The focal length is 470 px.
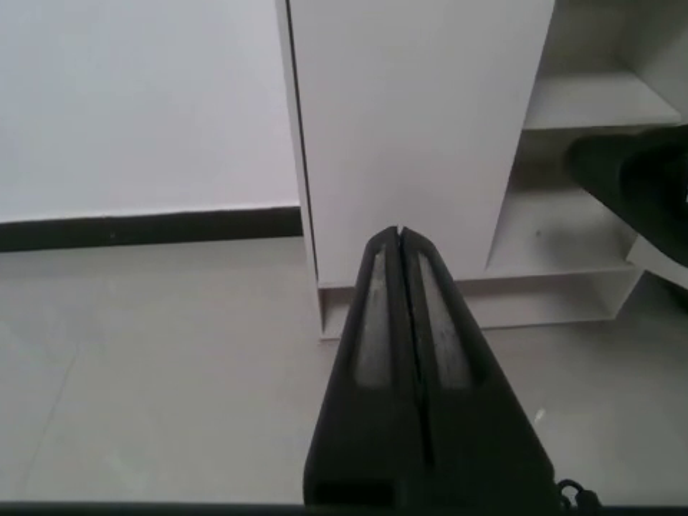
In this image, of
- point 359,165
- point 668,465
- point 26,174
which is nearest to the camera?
point 359,165

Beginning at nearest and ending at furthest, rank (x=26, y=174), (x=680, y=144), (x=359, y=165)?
(x=680, y=144) < (x=359, y=165) < (x=26, y=174)

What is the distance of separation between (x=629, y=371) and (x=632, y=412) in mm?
58

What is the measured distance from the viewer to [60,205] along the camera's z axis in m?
0.693

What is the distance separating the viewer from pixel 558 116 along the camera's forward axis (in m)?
0.477

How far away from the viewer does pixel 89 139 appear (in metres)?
0.629

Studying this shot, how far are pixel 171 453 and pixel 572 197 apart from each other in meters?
0.600

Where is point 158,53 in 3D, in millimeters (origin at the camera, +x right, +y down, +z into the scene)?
(-220, -242, 562)

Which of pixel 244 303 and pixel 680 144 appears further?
pixel 244 303

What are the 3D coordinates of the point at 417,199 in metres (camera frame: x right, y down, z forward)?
(0.073, -0.058, 0.463)

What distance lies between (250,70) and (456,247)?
330 millimetres

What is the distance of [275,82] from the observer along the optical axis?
0.591 metres

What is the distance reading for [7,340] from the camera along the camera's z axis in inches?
25.28

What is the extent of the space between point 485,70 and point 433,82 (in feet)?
0.139

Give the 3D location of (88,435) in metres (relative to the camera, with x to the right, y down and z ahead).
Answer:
(-0.302, 0.209, 0.556)

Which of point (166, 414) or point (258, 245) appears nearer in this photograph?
point (166, 414)

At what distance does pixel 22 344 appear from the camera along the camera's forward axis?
63.8 centimetres

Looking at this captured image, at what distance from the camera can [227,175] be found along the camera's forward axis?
675mm

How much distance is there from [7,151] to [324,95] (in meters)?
0.501

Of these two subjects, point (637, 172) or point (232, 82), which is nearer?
point (637, 172)

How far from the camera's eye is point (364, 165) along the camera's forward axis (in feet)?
1.408

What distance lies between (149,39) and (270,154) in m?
0.195

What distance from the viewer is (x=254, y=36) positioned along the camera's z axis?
1.815ft
